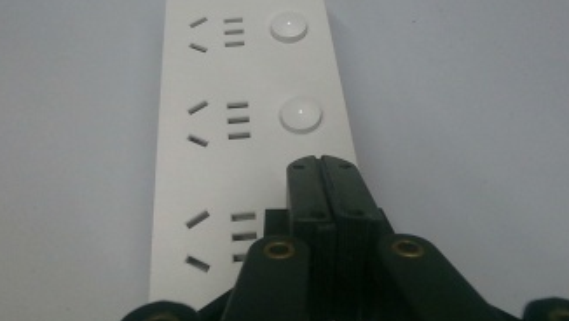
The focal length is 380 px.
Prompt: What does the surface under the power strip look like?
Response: Plain, smooth and pale grey

Prompt: Roughly how far is the power strip at (245,112) from the surface at (445,35) in the actual scene?
Response: ~124 millimetres

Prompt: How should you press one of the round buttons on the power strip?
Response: Gently, with closed fingertips, straight down

Prompt: What depth would a depth sensor at the camera report for the surface at (557,225)?
Response: ~153 millimetres

Prompt: Which is nearer to the camera, would you say: the surface at (306,117) or the surface at (337,56)?
Response: the surface at (306,117)

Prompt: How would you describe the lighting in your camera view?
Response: Rather dim and flat

Prompt: Say the depth of the power strip at (245,112).
Response: ~136 millimetres

